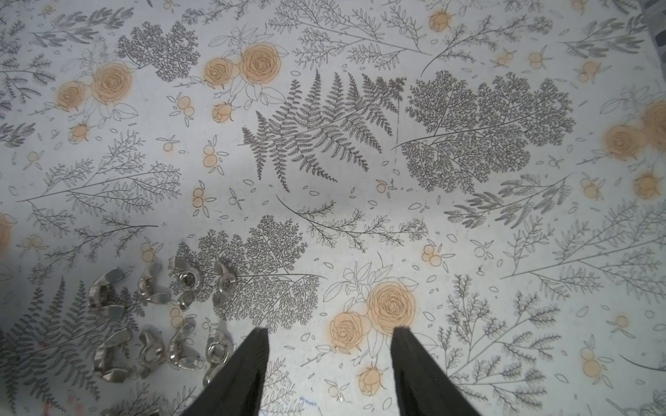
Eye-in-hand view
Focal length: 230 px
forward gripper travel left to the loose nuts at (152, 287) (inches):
3.4
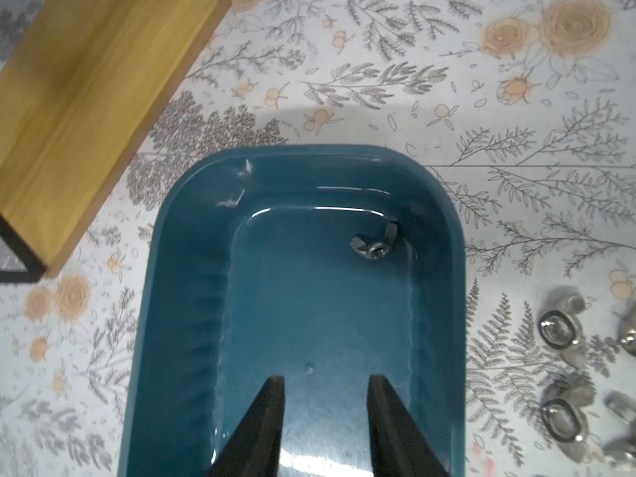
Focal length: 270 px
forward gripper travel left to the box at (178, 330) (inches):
2.4
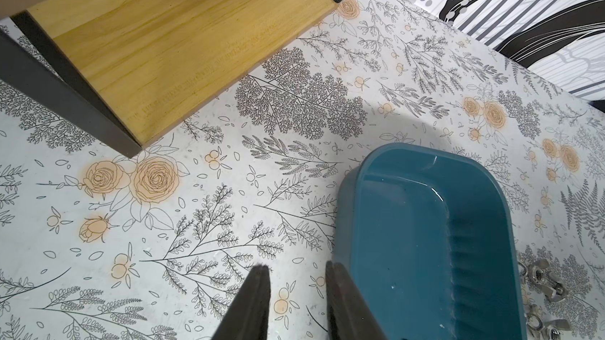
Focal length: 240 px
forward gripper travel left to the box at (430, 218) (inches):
5.7
